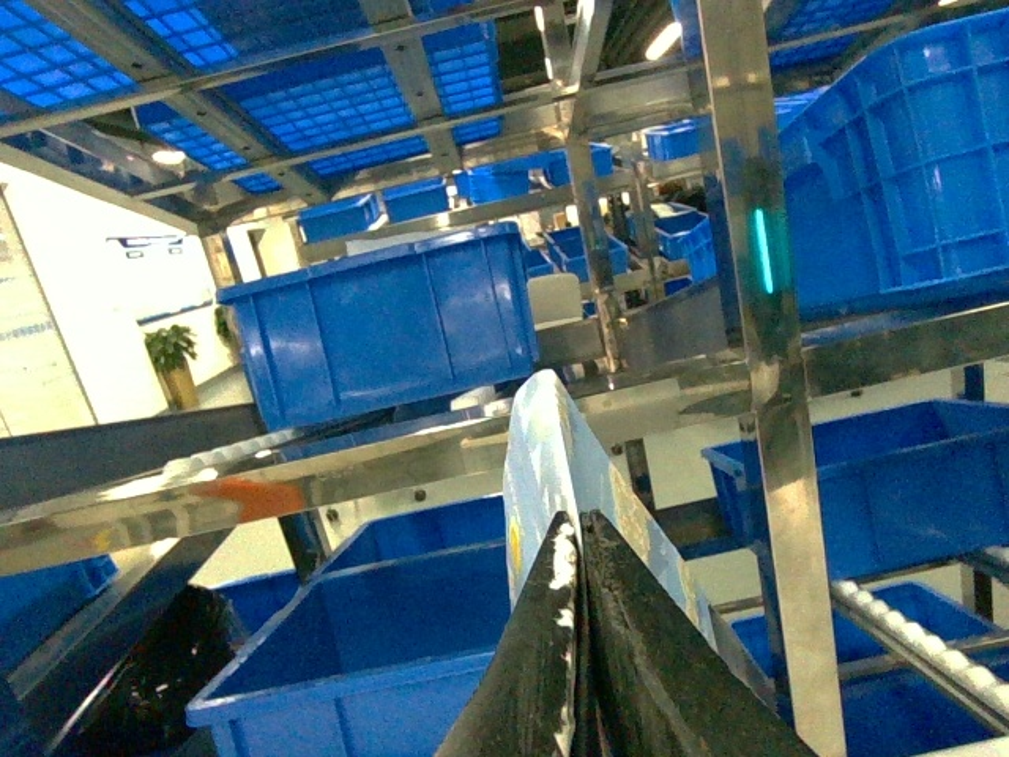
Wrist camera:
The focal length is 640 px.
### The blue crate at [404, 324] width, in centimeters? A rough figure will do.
17

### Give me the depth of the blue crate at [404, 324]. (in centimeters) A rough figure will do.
72

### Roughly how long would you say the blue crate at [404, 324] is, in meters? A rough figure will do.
0.34

